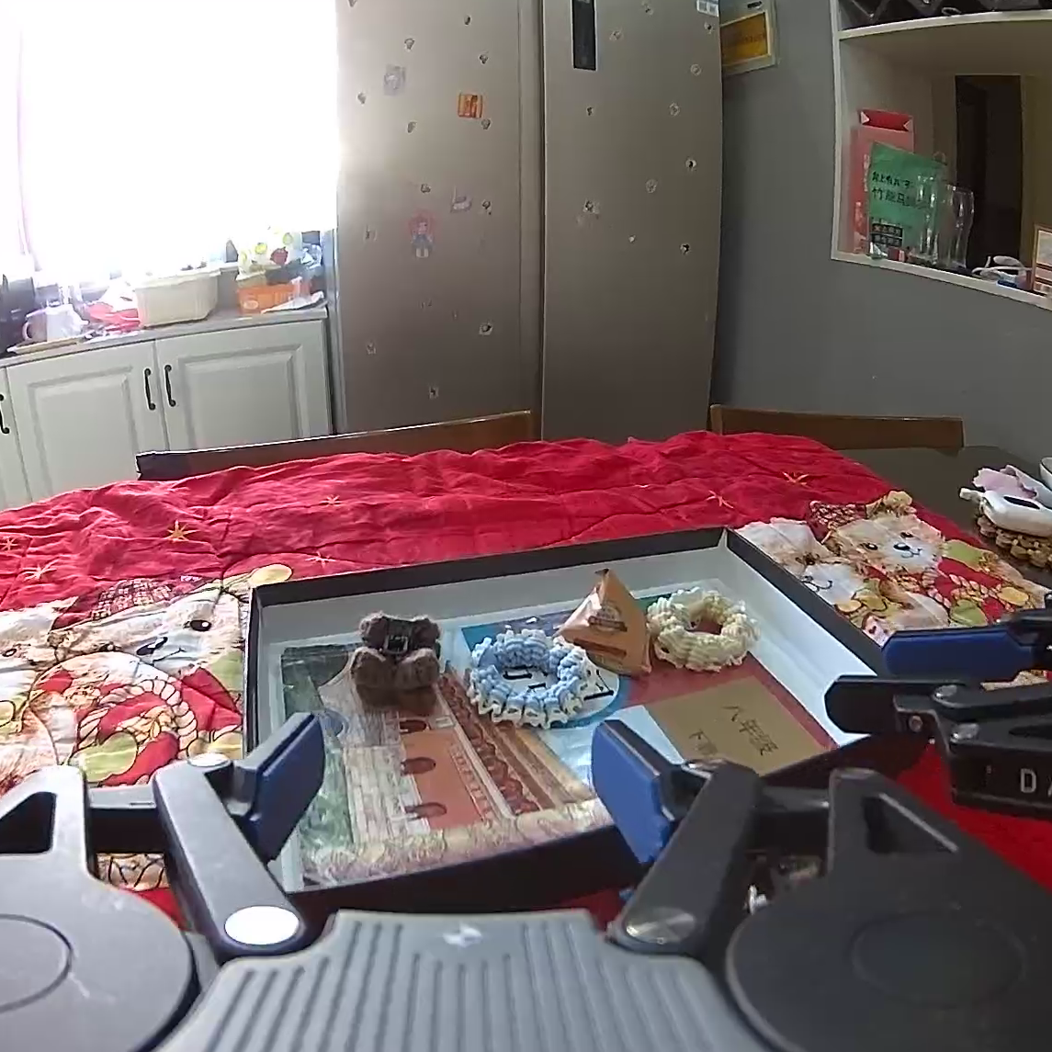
Which half of the picture would contain the cream scrunchie at x=712, y=651, left or right, after a flip that keeps the left and right edges where they are? Return JSON. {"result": "right"}
Panning which way, right or left, would be a mistake if you want the black tray at x=253, y=642 centred in the shot? Return JSON. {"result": "right"}
